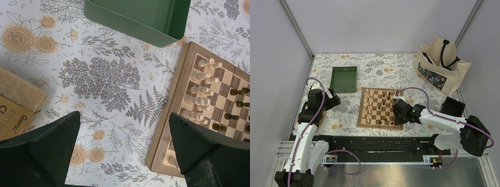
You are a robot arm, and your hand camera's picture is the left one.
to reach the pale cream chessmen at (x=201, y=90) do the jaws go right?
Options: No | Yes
Yes

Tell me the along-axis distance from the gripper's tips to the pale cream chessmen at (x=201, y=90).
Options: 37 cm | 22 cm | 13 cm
13 cm

